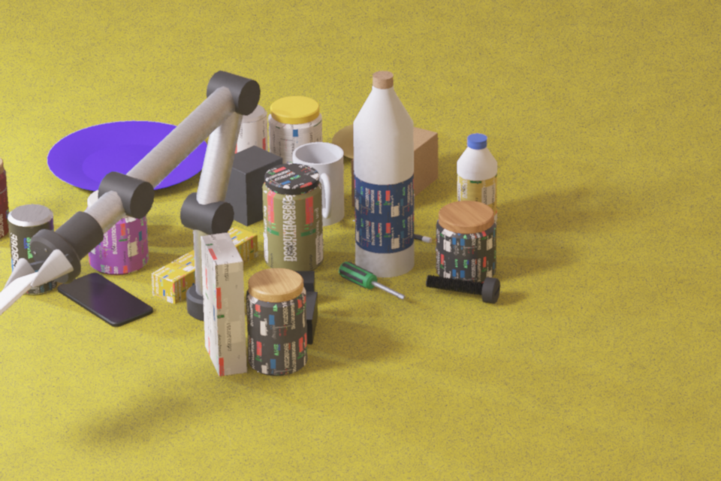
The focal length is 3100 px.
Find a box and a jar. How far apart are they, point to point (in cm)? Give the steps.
Box: pixel (224, 304), depth ≈ 431.5 cm
Jar: pixel (466, 241), depth ≈ 455.2 cm
Offset in the image plane ≈ 35.7 cm
Depth offset = 455.2 - 431.5 = 23.7 cm
Total distance = √(offset in the image plane² + depth offset²) = √(35.7² + 23.7²) = 42.9 cm
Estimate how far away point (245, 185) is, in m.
4.735
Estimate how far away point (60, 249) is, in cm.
414.3
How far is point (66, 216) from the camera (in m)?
4.809
